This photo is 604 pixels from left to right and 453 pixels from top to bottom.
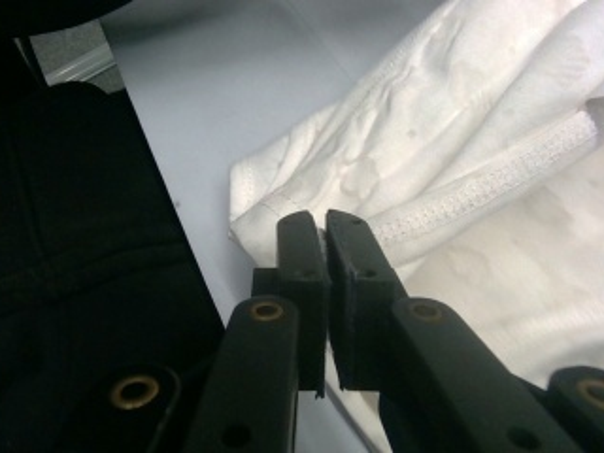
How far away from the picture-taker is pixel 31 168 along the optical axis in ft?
0.770

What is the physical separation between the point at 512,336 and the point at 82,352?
0.625 feet

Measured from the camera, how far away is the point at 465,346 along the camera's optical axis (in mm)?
64

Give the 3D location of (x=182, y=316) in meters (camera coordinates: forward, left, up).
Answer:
(0.200, 0.059, -0.044)

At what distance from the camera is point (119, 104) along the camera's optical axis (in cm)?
25.5

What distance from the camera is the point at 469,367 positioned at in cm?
6.0

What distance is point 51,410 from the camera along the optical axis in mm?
189

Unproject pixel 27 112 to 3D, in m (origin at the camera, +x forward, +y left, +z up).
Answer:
(0.253, 0.177, 0.074)

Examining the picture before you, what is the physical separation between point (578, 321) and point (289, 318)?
0.117 metres

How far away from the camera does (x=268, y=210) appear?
0.140m

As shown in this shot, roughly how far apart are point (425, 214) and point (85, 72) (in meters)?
1.359

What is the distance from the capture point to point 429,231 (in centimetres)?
11.9

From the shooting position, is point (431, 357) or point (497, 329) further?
point (497, 329)

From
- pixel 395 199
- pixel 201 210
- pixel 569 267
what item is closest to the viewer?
pixel 395 199

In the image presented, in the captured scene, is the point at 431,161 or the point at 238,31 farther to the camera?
the point at 238,31

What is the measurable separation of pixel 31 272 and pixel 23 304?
0.67 inches

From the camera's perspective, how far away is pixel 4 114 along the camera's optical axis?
0.830 feet
